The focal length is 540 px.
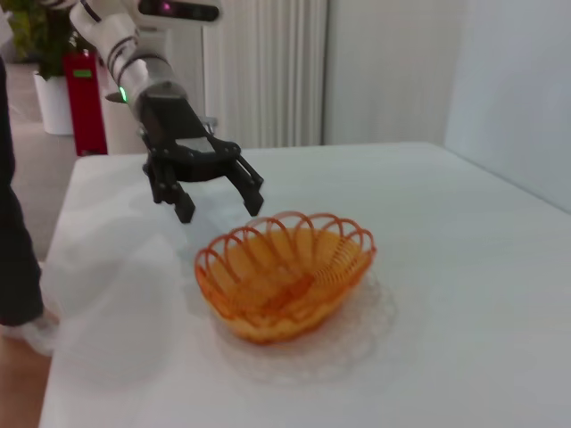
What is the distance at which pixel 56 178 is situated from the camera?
2531 mm

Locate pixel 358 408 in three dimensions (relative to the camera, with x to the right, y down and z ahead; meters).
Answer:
(0.042, 0.122, 0.341)

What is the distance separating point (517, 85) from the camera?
0.75 m

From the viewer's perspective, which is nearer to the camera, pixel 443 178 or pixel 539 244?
pixel 539 244

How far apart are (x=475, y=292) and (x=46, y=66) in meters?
3.17

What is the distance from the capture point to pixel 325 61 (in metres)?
1.68

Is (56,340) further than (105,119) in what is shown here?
No

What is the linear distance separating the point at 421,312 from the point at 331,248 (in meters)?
0.09

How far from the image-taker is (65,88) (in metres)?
3.08

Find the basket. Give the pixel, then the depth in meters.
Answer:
[285, 275], 0.477 meters

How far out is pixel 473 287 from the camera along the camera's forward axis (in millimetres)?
488

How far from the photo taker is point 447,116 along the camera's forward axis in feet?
3.17

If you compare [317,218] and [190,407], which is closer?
[190,407]

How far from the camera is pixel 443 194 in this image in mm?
711

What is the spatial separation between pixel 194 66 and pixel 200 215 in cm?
129.0

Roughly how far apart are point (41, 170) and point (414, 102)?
2.11 metres

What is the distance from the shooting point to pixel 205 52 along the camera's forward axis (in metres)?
1.59

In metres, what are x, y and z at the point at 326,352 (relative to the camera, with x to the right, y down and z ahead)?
(0.025, 0.100, 0.394)
